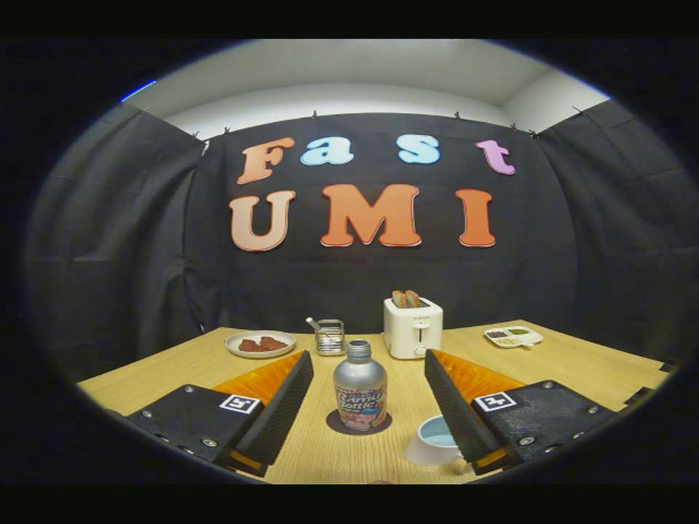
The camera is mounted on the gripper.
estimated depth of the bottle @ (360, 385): 9.8 inches.
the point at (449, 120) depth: 31.0 inches.
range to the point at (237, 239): 34.3 inches.
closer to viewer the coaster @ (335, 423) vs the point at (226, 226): The coaster @ (335, 423).
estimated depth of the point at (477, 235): 31.1 inches.
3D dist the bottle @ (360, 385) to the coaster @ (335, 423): 4.9 inches.
